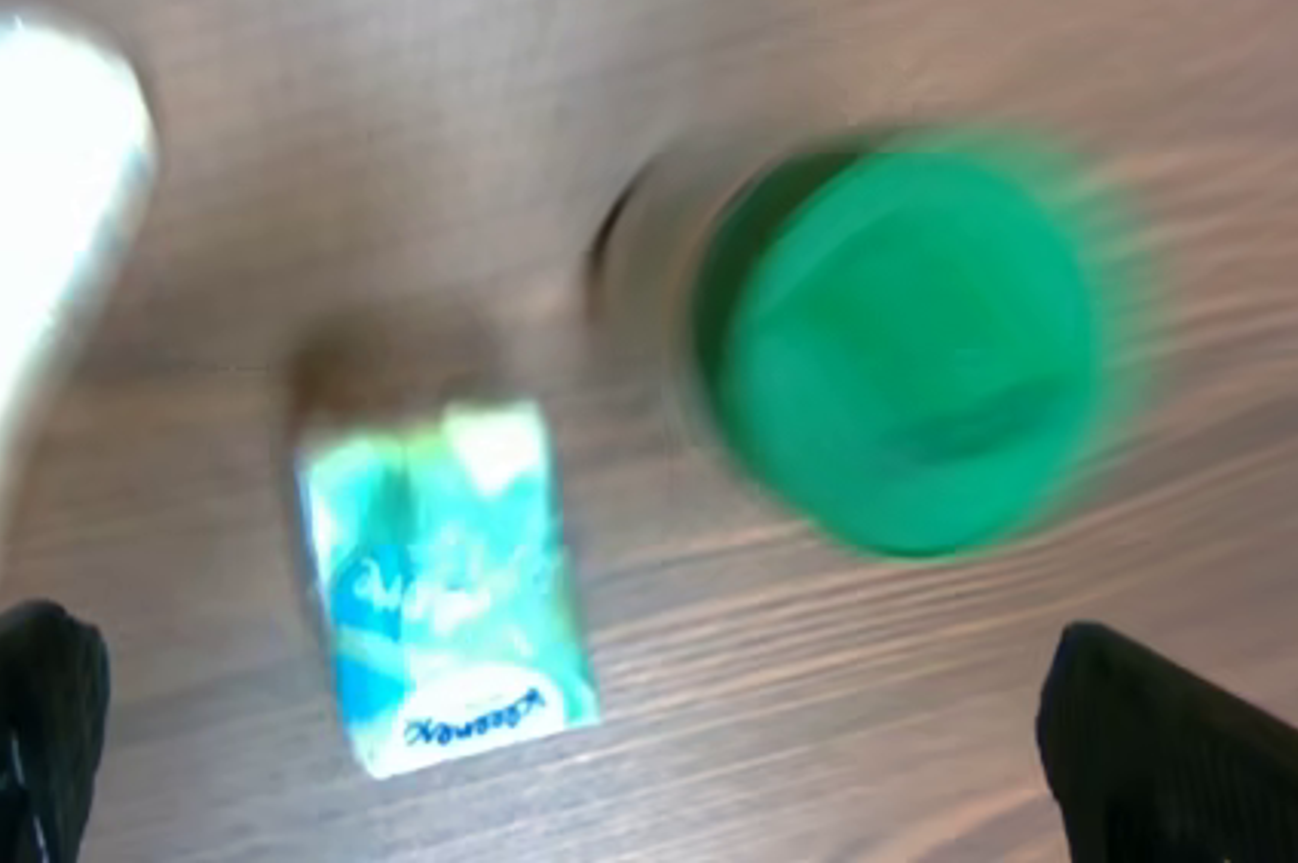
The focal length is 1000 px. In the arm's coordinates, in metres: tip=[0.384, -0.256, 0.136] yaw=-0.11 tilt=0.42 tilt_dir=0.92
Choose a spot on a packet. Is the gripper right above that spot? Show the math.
Packet: at (423, 494)
Where the gripper would land: (441, 429)
Gap right in the picture ≈ -0.004 m
Gap up in the picture ≈ -0.011 m
Picture right, in the arm's axes = (cos(yaw), sin(yaw)) = (cos(-0.11), sin(-0.11)) = (0.994, -0.110)
Picture up, in the arm's axes = (-sin(yaw), cos(yaw)) = (0.110, 0.994)
Move = gap right · picture right + gap up · picture up = -0.004 · (0.994, -0.110) + (-0.011) · (0.110, 0.994) = (-0.005, -0.010) m
New position = tip + move = (0.384, -0.256) + (-0.005, -0.010) = (0.379, -0.266) m
Distance to move = √((-0.005)² + (-0.010)²) = 0.011 m
Lined up (within 0.02 m)? 0.011 < 0.02, so yes
